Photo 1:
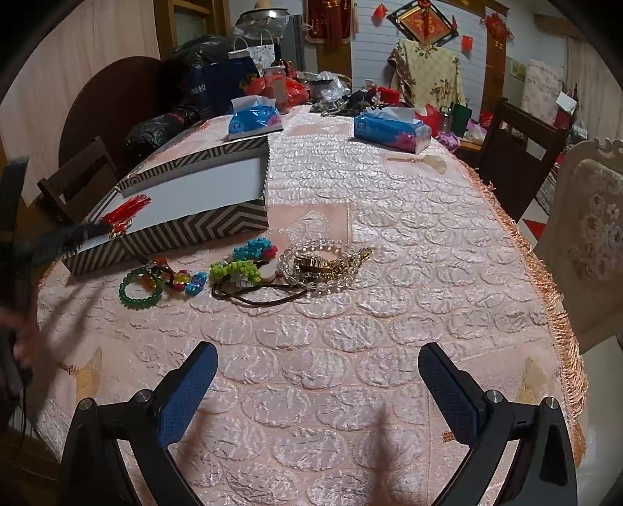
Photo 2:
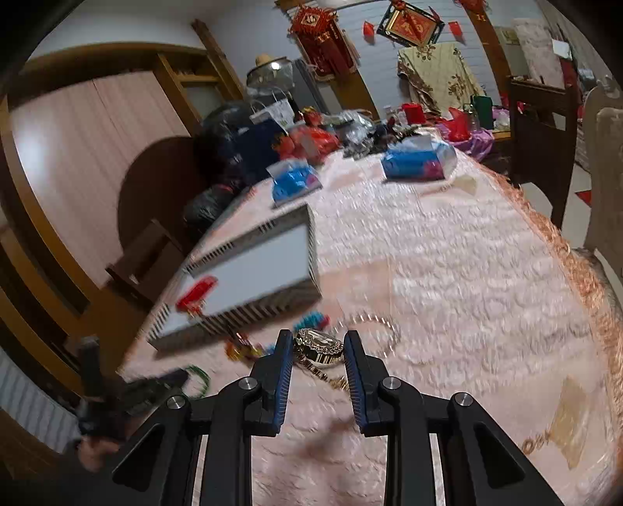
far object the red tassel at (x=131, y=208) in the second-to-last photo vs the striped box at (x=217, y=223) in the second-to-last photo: The red tassel.
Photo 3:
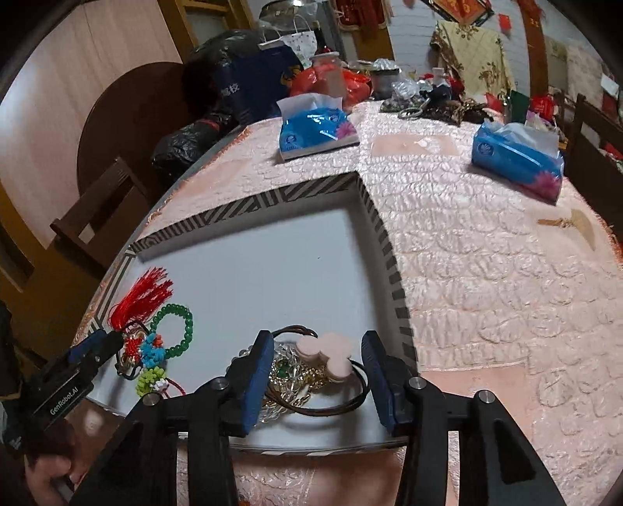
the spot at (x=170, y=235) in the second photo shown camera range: 41.4 in.
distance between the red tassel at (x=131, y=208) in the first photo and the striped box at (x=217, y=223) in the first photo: 10.0 in.
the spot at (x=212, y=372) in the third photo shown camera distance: 6.4 in.
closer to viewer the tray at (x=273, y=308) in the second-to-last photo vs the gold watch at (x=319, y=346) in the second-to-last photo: The gold watch.
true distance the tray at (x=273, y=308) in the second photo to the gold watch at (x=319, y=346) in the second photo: 6.7 in.
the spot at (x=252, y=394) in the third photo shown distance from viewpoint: 3.1 in.
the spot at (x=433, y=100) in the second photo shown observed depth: 74.2 in.
